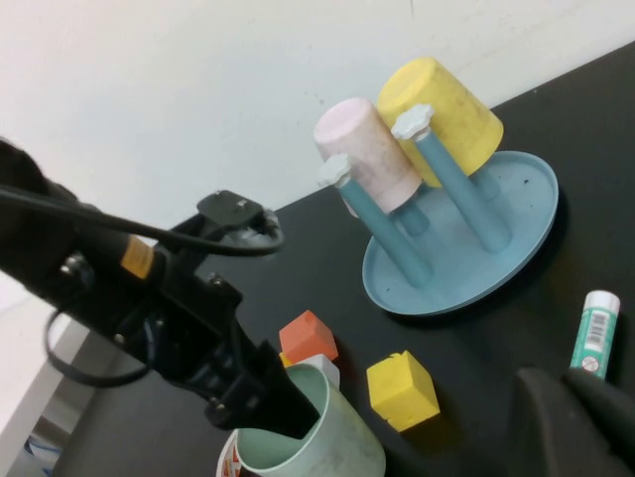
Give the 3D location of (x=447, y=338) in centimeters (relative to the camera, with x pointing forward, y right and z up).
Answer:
(44.7, 10.3, -6.8)

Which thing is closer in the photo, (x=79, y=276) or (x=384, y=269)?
(x=79, y=276)

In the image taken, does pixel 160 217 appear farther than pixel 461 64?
Yes

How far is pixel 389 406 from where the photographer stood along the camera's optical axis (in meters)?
0.397

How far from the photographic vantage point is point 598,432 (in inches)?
3.49

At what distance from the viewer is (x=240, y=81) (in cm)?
68.9

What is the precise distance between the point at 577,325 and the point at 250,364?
210 mm

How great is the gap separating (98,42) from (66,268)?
48.4 centimetres

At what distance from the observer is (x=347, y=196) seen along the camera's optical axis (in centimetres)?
44.6

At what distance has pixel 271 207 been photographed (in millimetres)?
827

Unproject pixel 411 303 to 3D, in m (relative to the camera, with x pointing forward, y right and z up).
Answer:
(0.489, 0.083, -0.047)

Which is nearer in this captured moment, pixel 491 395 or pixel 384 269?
pixel 491 395

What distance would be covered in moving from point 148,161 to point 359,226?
0.342 metres

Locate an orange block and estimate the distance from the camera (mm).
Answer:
(309, 337), 504 mm

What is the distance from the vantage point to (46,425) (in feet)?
2.752

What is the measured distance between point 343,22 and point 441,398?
391 millimetres

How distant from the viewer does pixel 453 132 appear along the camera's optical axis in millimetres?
450

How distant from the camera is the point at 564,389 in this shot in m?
0.101
